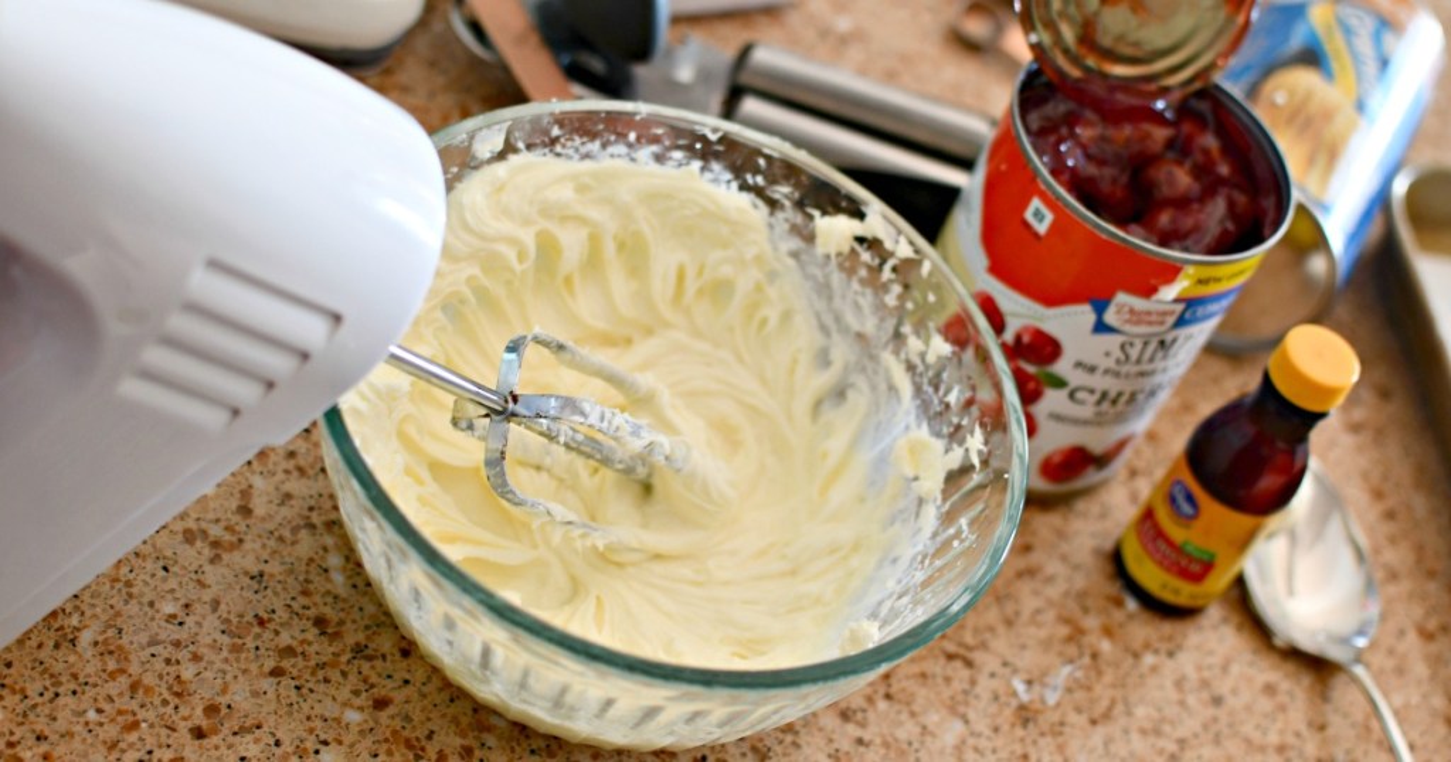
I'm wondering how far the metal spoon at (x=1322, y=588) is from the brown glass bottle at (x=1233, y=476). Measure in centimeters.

8.3 cm

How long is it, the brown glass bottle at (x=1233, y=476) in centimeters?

9.6 cm

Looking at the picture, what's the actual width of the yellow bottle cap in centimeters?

2.3 cm

